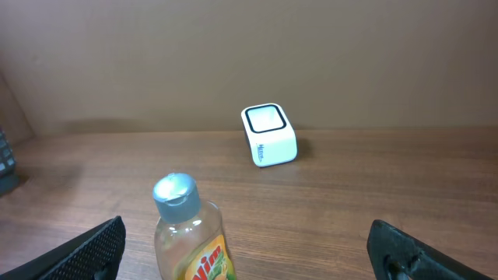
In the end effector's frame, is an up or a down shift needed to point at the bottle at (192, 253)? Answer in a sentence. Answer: In the gripper frame, pointing straight at the bottle at (192, 253) requires the gripper to move down.
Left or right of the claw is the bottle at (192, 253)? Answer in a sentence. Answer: Relative to my fingers, the bottle at (192, 253) is on my left.
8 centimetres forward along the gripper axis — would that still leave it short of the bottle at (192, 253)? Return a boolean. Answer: false
